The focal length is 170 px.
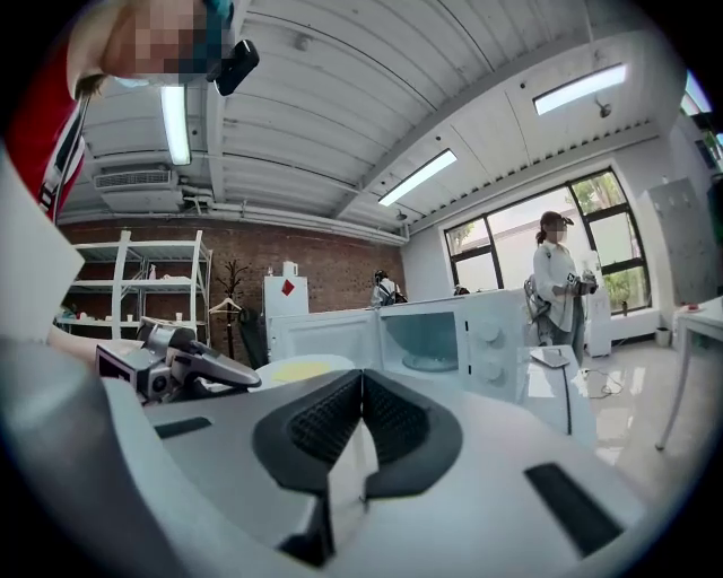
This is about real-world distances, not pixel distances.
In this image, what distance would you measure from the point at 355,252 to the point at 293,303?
66.20 inches

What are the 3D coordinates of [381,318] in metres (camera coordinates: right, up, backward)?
(0.062, -0.109, -0.546)

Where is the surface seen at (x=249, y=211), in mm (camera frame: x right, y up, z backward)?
(-1488, 973, -1898)

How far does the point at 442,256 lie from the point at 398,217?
1.22 m

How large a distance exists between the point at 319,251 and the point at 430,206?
215.4 cm

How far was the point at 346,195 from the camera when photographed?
2429 millimetres

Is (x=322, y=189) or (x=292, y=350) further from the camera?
(x=322, y=189)

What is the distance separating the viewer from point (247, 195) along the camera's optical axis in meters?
2.04

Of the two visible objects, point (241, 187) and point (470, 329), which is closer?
point (470, 329)

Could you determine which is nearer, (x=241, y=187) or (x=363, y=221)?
(x=241, y=187)

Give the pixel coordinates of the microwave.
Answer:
[441,334]

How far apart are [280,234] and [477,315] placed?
274.1 cm

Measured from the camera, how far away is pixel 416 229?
3374 millimetres

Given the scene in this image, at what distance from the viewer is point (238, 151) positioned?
131.7 centimetres

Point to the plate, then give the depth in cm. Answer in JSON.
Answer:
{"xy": [295, 368], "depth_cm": 19.4}

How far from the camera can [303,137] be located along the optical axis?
135.2 centimetres

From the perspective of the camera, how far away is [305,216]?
2.28 m

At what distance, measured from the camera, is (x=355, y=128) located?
133.1 cm

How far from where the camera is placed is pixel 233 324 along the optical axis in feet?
6.01
